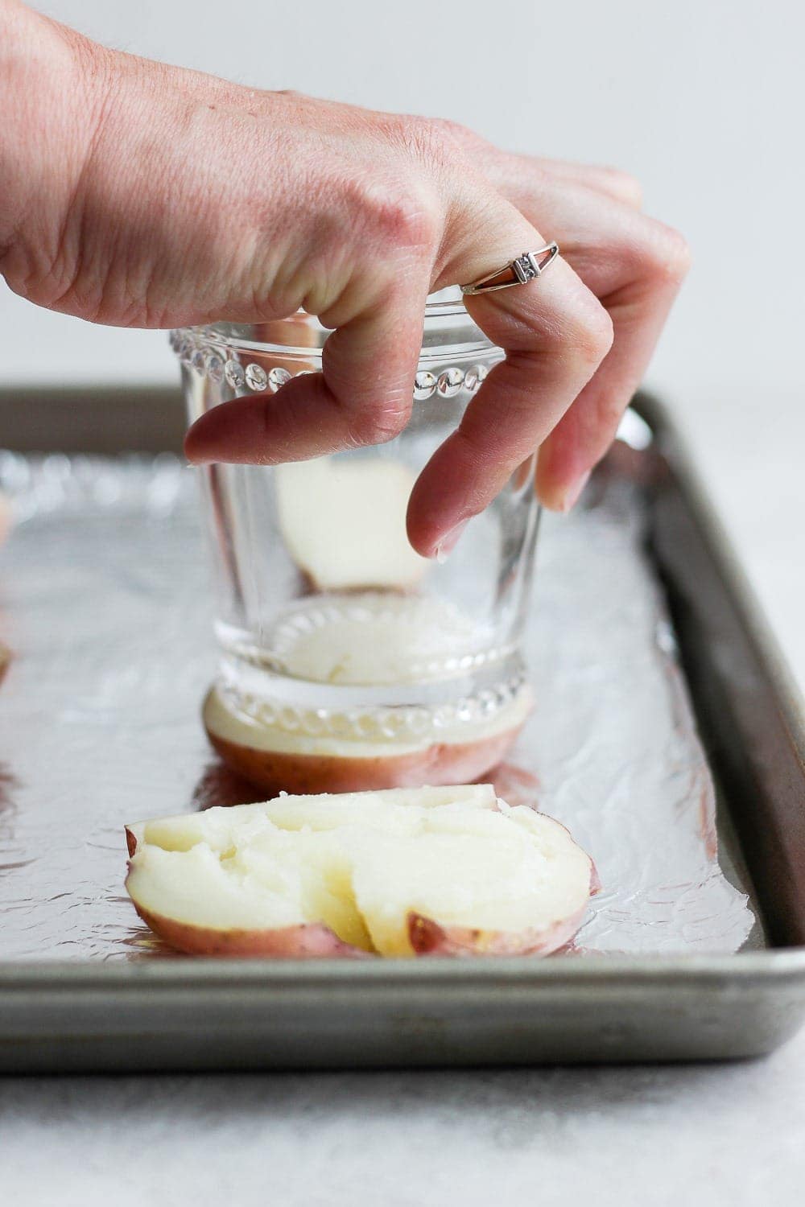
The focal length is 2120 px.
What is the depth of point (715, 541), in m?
0.557
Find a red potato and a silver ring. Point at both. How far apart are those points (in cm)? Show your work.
Red potato: at (361, 875), depth ≈ 38.2 cm
Silver ring: at (517, 270), depth ≈ 39.8 cm
Gap across the image ≈ 11.5 cm
Depth gap = 39.8 - 38.2 = 1.6 cm
Straight-line distance = sqrt(gap across the image^2 + depth gap^2) = sqrt(11.5^2 + 1.6^2) = 11.6 cm
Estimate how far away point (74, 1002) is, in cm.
35.8
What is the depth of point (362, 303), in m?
0.383
